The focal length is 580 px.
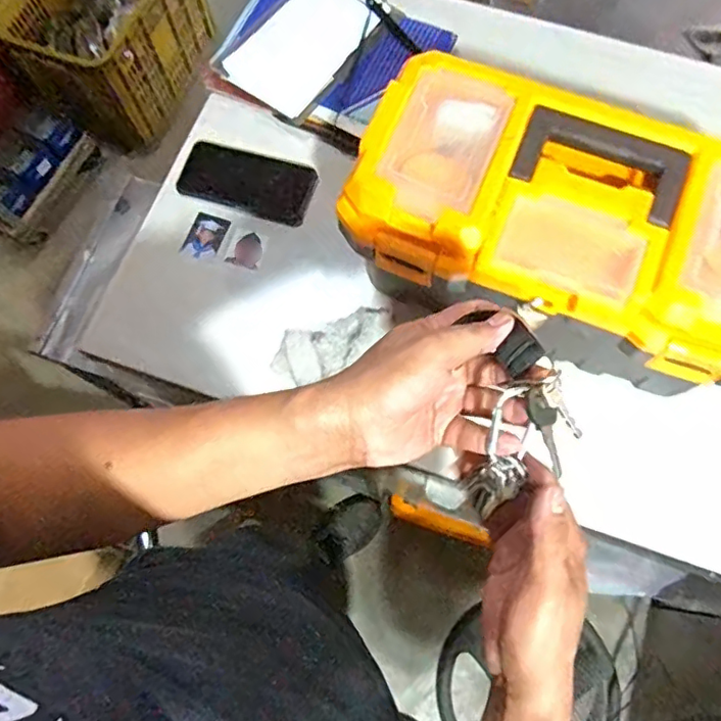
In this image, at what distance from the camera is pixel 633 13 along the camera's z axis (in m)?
2.227

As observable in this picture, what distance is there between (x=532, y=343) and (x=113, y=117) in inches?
69.24

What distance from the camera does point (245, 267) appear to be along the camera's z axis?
739 mm

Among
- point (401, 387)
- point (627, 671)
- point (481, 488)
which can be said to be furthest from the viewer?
point (627, 671)

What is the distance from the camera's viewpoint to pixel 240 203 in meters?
0.758

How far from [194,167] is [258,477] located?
1.783ft

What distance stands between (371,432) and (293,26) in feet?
2.240

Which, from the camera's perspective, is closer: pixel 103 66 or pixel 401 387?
pixel 401 387

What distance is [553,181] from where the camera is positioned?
52.9cm

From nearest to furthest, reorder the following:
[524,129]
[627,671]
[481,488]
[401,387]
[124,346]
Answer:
[401,387] → [481,488] → [524,129] → [124,346] → [627,671]

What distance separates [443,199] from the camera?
51.7cm

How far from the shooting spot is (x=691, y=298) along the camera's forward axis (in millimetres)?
484

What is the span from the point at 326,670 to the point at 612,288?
377 millimetres

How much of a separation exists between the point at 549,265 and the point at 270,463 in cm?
30.3

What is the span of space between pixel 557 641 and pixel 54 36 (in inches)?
75.49

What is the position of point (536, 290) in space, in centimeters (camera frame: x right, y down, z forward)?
(15.8, -6.2, 51.9)

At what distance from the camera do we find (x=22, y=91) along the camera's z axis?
159.7 centimetres

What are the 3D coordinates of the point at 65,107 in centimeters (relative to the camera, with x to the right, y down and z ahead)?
(-80.4, -68.9, 166.7)

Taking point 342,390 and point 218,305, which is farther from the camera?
point 218,305

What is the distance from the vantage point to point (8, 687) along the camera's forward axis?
0.688 ft

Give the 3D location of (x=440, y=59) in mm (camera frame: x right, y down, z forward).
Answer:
(77, -284, 564)

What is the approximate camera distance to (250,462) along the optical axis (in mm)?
345
